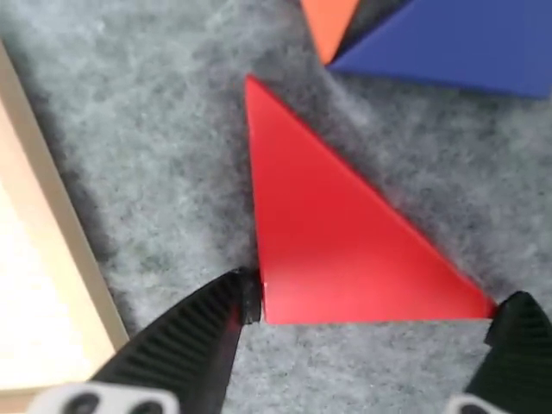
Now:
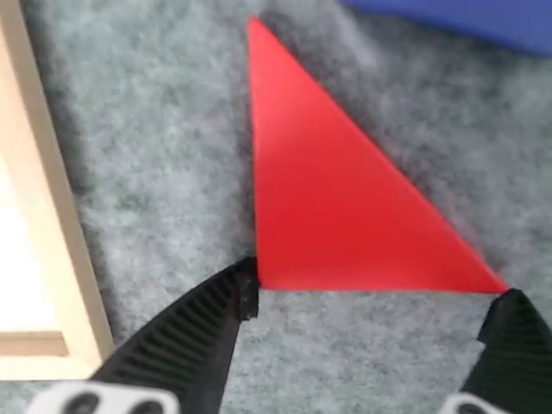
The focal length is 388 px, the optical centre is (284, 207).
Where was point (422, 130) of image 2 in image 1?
[422, 174]
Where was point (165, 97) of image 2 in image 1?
[172, 169]
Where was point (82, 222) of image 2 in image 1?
[109, 286]
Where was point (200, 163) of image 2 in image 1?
[212, 223]
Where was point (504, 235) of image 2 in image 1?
[515, 261]
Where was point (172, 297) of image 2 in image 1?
hidden
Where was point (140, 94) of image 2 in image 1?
[149, 168]
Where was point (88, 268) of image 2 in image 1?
[119, 325]
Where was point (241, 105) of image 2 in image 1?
[244, 168]
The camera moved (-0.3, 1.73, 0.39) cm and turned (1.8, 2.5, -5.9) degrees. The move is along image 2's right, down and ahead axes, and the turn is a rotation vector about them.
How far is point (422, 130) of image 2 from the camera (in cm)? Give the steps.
Match in image 1: (422, 174)
Lens distortion: small
Without the rotation = (422, 174) rotated by (-1.8, -2.5, 5.9) degrees = (405, 200)
Shift in y = 200 − 130 = 70 px
Pixels from centre = 200 − 207 = -7 px
Depth = (focal length × move down − pixels from centre × move ahead) / shift = (388 × 1.73 − (-7) × 0.39) / 70 = (671.24 − (-2.73)) / 70 = 673.97 / 70 = 9.6 cm
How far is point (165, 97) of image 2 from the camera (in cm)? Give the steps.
Match in image 1: (172, 169)
Lens distortion: small
Without the rotation = (172, 169) rotated by (-1.8, -2.5, 5.9) degrees = (158, 169)
Shift in y = 169 − 97 = 72 px
Pixels from centre = 169 − 207 = -38 px
Depth = (focal length × move down − pixels from centre × move ahead) / shift = (388 × 1.73 − (-38) × 0.39) / 72 = (671.24 − (-14.82)) / 72 = 686.06 / 72 = 9.5 cm
